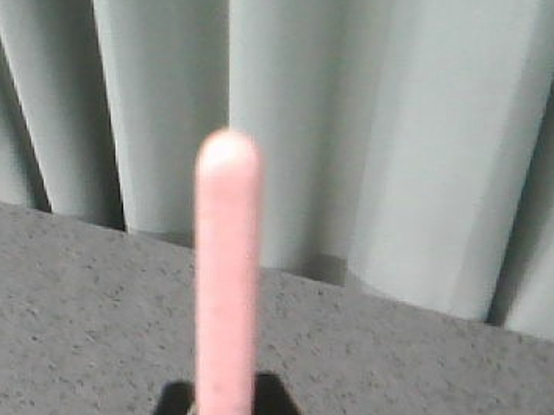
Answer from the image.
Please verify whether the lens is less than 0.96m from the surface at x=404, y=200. yes
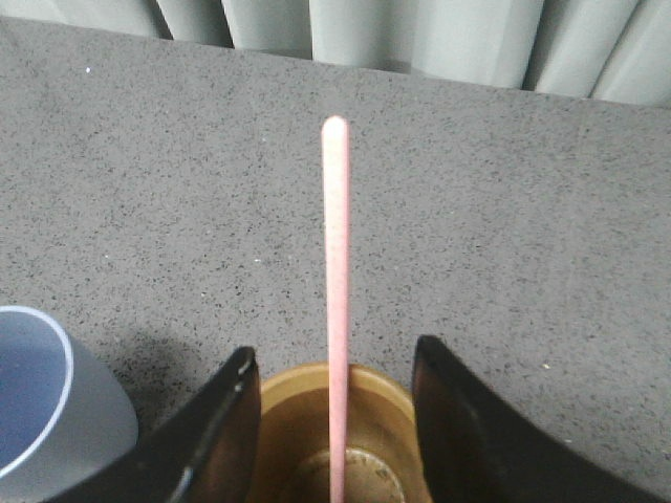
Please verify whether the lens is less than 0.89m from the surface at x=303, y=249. yes
